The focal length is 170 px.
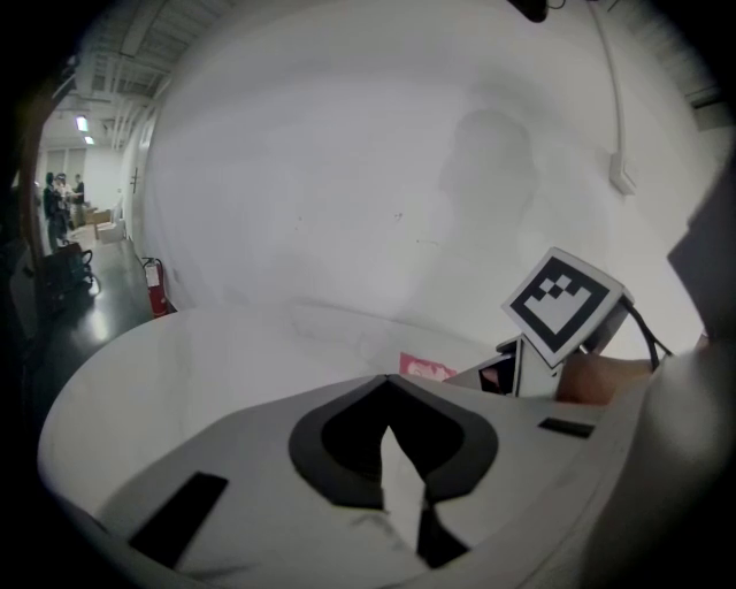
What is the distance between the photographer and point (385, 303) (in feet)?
1.275

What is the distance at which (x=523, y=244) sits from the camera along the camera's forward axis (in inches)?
11.34

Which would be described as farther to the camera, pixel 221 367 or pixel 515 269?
pixel 515 269

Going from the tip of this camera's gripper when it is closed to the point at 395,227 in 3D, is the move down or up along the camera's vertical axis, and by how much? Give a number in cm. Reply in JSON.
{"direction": "up", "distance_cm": 18.2}

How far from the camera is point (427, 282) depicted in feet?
1.177

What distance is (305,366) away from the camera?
20.3 centimetres

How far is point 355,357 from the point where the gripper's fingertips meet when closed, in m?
0.149

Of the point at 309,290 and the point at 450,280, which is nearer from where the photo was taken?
the point at 450,280

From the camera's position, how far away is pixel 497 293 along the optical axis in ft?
1.098

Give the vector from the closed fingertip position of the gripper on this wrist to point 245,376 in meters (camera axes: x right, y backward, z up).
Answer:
(-0.154, -0.048, -0.045)

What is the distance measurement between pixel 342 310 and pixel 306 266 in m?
0.136

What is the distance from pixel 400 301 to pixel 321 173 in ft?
1.105

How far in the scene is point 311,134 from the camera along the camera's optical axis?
301mm

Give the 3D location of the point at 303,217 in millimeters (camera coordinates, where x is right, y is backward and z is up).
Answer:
(-164, -364, 168)

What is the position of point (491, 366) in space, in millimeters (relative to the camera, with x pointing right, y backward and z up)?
(92, -114, -59)

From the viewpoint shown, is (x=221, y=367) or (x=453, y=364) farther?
(x=453, y=364)

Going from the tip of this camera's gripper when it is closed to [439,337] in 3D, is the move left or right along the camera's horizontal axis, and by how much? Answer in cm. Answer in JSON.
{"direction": "right", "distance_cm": 14.0}

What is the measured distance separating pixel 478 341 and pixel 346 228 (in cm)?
40.5

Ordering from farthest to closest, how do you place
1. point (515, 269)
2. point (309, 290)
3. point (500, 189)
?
1. point (309, 290)
2. point (515, 269)
3. point (500, 189)

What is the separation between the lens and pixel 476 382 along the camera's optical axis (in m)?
0.117

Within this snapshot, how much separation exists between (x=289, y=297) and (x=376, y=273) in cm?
24.4

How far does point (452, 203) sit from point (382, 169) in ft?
0.505

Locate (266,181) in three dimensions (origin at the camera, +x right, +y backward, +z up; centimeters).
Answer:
(-27.3, -35.3, 27.7)

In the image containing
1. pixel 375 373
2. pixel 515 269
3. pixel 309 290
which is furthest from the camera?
pixel 309 290

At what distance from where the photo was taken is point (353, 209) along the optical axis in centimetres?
34.1

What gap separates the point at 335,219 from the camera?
353 millimetres

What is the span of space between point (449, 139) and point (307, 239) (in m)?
0.368
